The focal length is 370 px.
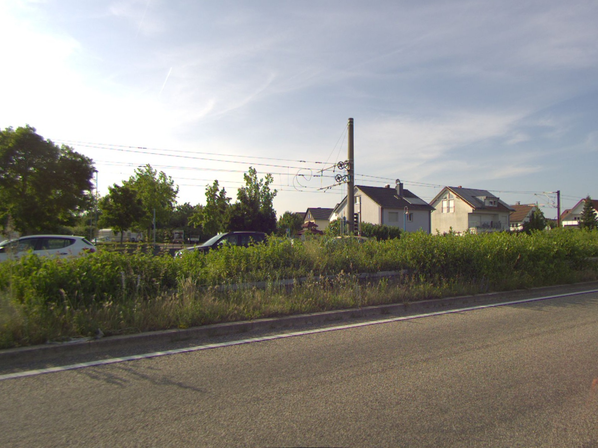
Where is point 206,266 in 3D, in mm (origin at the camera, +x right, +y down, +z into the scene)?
(-1643, 723, 6602)

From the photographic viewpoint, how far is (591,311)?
6569mm

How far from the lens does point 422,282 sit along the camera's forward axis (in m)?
7.47

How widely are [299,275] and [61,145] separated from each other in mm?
28161

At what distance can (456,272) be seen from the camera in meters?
8.36

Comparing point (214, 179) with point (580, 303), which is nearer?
point (580, 303)

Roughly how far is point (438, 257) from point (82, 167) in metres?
28.3

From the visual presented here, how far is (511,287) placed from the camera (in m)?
8.43

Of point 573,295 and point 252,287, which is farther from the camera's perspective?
point 573,295

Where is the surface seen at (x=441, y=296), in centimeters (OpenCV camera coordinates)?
(286, 139, 729)

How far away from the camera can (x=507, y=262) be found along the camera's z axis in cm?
943

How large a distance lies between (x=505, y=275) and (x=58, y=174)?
28.2 m

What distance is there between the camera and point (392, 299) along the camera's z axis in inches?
266

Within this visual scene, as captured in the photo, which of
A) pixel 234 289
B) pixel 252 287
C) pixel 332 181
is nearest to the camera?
pixel 234 289

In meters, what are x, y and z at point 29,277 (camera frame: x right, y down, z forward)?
(-3.53, 0.68, 4.94)

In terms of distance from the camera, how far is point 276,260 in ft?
24.8

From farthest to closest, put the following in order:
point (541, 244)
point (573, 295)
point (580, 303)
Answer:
point (541, 244), point (573, 295), point (580, 303)

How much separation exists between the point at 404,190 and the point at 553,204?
21.9 metres

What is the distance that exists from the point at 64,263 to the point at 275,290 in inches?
127

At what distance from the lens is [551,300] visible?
7525mm

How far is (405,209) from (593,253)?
3491 centimetres

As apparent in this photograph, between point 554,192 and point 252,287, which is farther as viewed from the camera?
point 554,192

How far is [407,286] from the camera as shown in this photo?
7248mm
